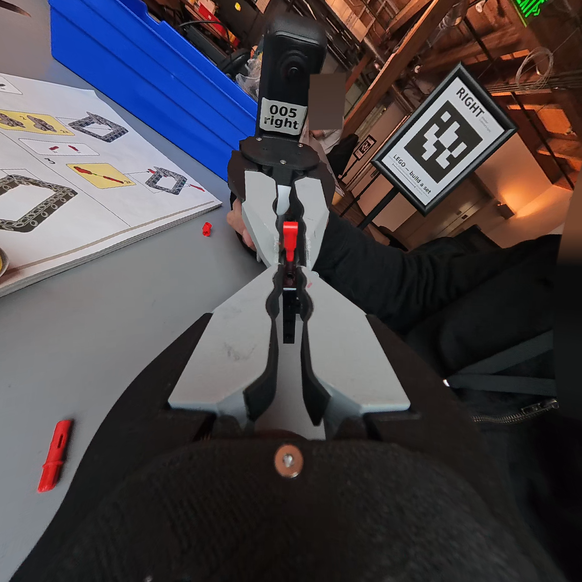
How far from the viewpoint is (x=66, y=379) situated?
116mm

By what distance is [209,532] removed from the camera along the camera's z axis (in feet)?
0.135

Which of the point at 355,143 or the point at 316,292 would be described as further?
the point at 355,143

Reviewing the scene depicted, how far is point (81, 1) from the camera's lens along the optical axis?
0.273 metres

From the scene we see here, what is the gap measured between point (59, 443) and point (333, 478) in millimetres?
117

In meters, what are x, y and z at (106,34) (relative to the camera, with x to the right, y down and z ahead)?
(-0.219, -0.304, 0.290)

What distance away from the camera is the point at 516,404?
0.245 metres

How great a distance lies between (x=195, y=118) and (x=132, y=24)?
10.2 cm

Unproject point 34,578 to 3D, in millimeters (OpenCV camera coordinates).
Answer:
(-41, 46, 39)

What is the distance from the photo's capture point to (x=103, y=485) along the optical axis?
0.162 ft

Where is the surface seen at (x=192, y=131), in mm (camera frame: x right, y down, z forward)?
(-142, -230, 351)

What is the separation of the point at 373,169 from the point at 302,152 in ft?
15.554

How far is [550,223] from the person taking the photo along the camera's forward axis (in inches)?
152.61

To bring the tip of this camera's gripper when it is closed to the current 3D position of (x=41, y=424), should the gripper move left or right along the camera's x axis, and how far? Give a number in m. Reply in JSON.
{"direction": "left", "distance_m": 0.104}

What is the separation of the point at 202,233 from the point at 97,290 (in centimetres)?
12.7

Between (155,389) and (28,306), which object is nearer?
(155,389)

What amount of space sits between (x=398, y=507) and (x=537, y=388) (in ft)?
0.974

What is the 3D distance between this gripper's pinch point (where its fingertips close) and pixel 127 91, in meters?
0.375

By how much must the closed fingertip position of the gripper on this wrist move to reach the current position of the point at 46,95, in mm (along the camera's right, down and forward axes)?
(-238, -176, 86)

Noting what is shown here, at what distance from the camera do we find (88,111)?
0.871 feet

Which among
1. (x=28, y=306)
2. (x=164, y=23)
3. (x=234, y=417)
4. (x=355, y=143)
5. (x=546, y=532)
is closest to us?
(x=234, y=417)

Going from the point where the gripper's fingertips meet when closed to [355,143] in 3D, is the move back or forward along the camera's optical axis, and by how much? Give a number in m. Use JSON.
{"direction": "forward", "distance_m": 2.683}

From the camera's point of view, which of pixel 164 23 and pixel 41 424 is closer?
pixel 41 424

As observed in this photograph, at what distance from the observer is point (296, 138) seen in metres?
0.242

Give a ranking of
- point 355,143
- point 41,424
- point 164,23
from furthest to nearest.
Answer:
point 355,143, point 164,23, point 41,424

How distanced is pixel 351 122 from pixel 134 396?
3.991m

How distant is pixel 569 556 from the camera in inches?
6.68
